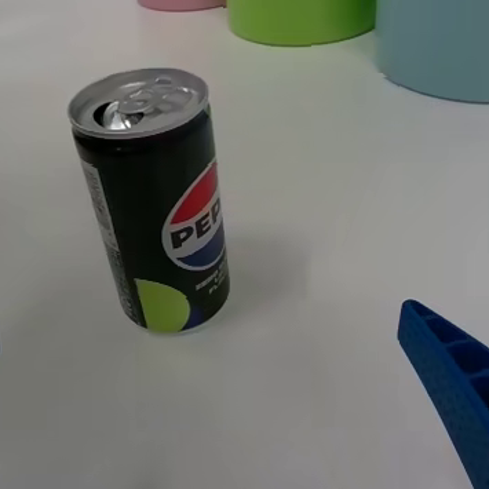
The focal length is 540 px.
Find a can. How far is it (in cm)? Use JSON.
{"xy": [149, 163], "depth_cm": 18.9}
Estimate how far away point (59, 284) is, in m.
0.272
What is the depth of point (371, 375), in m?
0.211
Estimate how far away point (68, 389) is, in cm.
22.1
